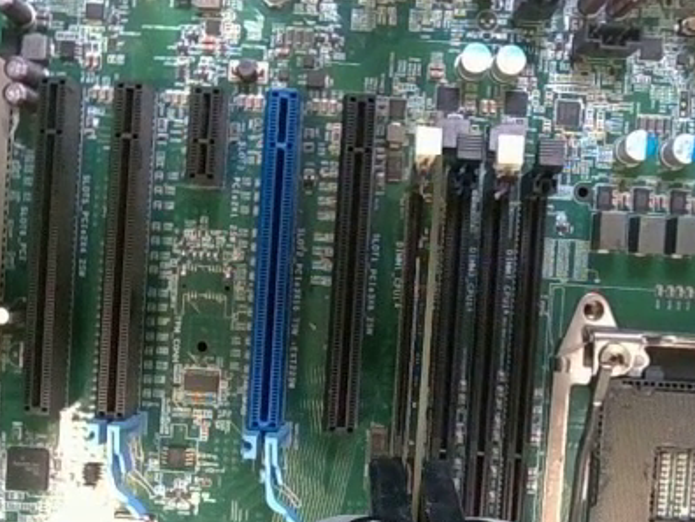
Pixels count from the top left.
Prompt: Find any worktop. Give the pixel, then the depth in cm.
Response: This photo doesn't show any worktop.

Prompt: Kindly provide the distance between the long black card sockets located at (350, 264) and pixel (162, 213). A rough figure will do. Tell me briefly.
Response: 5 cm or so.

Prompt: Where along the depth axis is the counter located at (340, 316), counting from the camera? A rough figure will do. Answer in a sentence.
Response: I don't see the counter anywhere in the frame.

